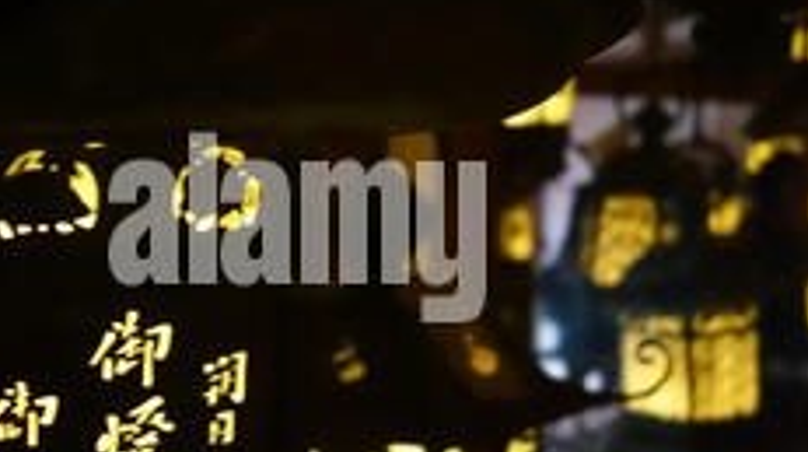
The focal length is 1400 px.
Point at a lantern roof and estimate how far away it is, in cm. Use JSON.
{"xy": [424, 380], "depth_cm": 97.9}
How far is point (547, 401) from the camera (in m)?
1.013
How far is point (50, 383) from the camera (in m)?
0.664
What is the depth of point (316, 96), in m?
0.626
